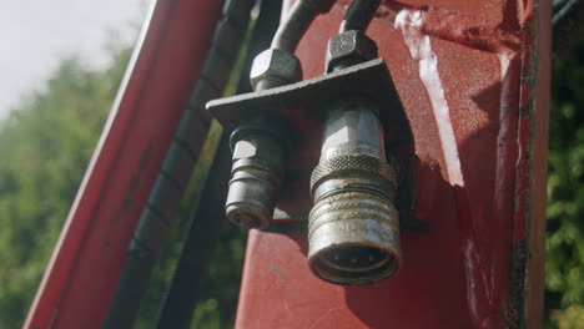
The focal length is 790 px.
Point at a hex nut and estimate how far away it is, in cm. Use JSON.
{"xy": [350, 50], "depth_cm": 35.8}
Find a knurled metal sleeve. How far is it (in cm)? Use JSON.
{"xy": [353, 166], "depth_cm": 31.3}
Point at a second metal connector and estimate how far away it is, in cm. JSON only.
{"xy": [353, 200], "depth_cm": 30.5}
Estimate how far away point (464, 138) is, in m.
0.36
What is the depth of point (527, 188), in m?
0.33
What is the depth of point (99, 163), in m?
0.50
